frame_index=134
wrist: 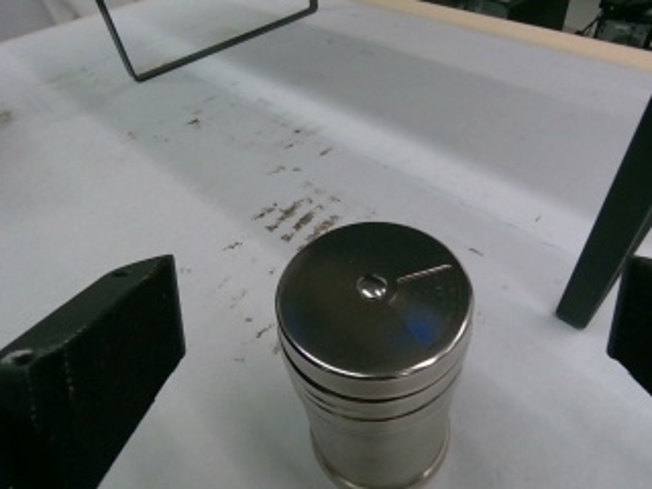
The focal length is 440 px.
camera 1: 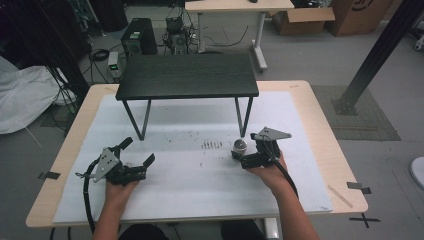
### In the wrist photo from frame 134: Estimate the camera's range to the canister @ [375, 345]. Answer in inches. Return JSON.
{"result_in": 3}

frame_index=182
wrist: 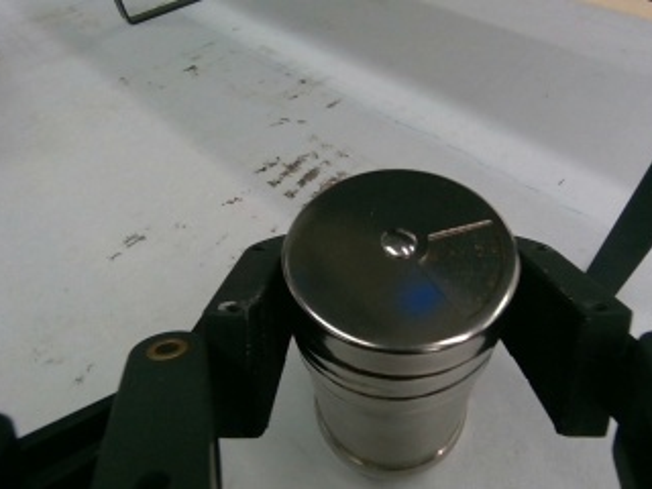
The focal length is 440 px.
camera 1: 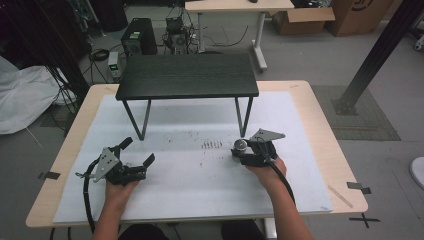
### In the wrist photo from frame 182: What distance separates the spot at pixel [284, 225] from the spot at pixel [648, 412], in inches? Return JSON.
{"result_in": 6}

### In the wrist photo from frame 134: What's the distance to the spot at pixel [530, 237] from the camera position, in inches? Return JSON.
{"result_in": 8}

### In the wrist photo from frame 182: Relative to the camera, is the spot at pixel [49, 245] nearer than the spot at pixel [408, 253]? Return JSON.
{"result": false}

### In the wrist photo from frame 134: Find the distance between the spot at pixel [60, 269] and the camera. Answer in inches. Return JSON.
{"result_in": 9}

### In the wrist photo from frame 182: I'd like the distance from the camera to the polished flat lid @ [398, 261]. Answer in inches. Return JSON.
{"result_in": 3}

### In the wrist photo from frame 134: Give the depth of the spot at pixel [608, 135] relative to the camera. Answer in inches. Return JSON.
{"result_in": 10}

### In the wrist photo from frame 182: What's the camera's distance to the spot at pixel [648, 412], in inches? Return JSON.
{"result_in": 2}

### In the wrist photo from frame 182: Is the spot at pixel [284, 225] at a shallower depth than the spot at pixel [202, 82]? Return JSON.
{"result": true}

